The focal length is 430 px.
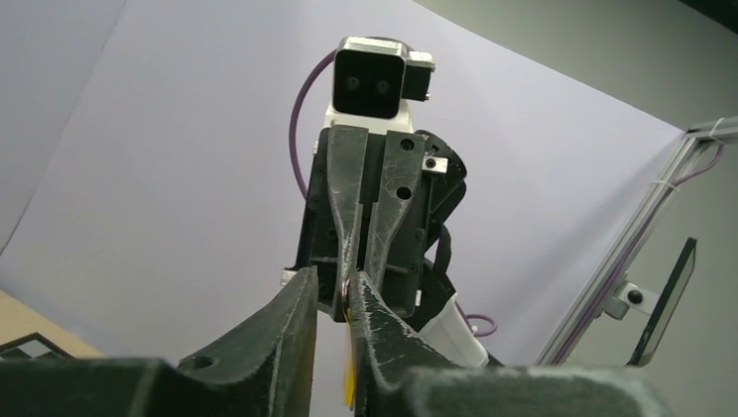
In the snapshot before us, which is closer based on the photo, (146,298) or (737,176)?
(146,298)

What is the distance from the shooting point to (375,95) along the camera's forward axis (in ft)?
0.851

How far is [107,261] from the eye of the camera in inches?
33.57

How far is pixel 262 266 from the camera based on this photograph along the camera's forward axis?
836mm

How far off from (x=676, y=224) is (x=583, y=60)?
977mm

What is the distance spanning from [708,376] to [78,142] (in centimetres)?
298.2

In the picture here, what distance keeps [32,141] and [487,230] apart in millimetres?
874

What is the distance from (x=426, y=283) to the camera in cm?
35.1

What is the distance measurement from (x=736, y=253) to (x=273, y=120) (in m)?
2.556

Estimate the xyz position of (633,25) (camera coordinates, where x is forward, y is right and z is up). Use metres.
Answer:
(2.112, 1.295, 0.899)

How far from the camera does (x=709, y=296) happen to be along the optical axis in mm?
2257

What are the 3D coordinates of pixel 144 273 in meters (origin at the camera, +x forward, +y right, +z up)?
(0.850, -0.459, -0.134)

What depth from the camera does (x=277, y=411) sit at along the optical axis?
6.6cm

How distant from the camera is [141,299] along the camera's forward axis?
85.2 centimetres

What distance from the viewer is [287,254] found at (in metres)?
0.832

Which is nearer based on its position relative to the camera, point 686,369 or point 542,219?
point 542,219

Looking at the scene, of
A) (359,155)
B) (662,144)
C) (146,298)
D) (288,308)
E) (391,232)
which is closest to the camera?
(288,308)

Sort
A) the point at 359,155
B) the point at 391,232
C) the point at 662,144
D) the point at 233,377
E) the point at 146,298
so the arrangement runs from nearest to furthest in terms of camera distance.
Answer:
the point at 233,377
the point at 391,232
the point at 359,155
the point at 662,144
the point at 146,298

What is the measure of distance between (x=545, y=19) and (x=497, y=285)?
1.800 metres

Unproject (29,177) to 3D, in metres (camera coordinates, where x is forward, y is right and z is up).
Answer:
(0.821, -0.679, 0.061)

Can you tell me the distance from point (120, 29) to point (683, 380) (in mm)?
2915

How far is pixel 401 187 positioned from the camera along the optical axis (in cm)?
21.9

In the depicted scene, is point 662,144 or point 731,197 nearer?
point 662,144
